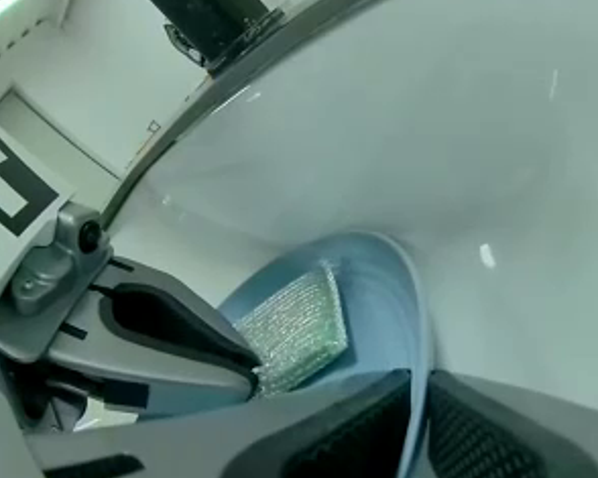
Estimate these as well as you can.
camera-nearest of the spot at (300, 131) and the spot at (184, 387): spot at (184, 387)
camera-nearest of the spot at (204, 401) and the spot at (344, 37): spot at (344, 37)
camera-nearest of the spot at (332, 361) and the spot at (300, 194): spot at (332, 361)
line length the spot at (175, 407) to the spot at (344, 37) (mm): 188
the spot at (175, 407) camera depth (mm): 143
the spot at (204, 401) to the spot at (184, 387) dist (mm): 15
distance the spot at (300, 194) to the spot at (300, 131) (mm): 47
